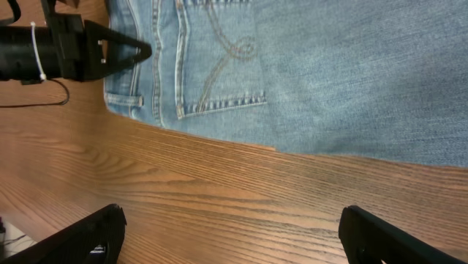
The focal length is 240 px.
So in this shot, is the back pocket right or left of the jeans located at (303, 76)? left
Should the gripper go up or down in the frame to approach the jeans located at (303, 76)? up
